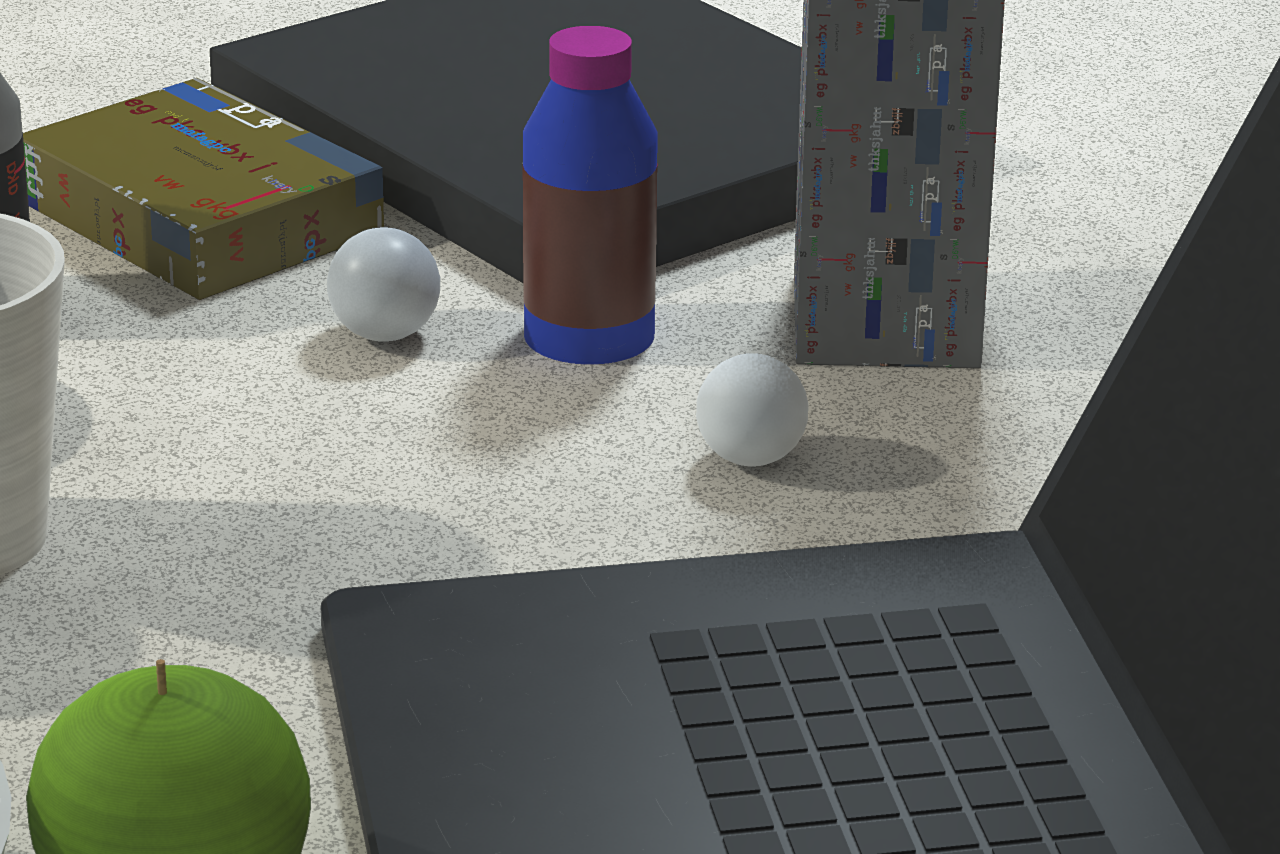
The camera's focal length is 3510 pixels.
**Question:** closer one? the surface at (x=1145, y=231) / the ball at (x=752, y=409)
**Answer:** The ball at (x=752, y=409)

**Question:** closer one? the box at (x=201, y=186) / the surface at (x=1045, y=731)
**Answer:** The surface at (x=1045, y=731)

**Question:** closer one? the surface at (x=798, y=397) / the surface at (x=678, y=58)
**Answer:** The surface at (x=798, y=397)

